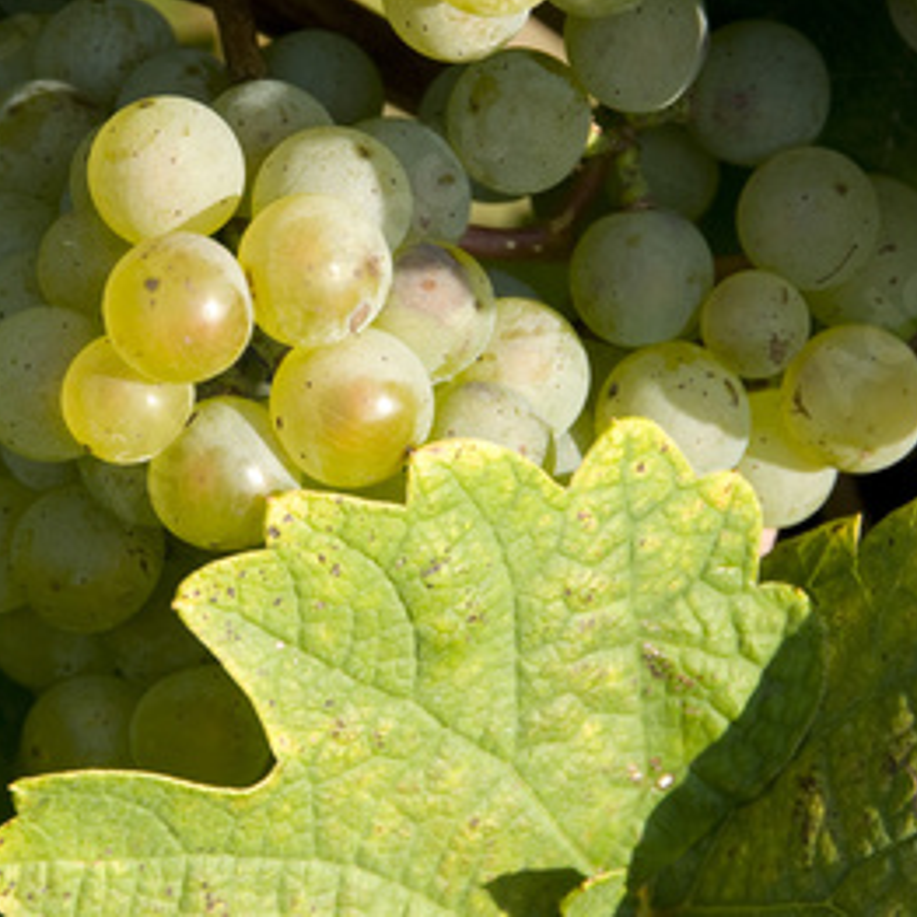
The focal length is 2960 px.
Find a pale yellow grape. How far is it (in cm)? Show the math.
Position in the image: (351, 407)
Opposite edges: (274, 432), (428, 383)
Apparent size = sqrt((428 - 274)**2 + (432 - 383)**2) = 162 px
Physical size ~ 1.4 cm
Distance from the camera = focal length * physical size / apparent size = 2960 * 1.4 / 162 = 25.6 cm
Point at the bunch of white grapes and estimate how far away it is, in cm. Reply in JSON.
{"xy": [337, 320], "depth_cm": 25.1}
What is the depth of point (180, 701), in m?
0.271
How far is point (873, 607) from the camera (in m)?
0.263
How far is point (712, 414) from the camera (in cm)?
27.0
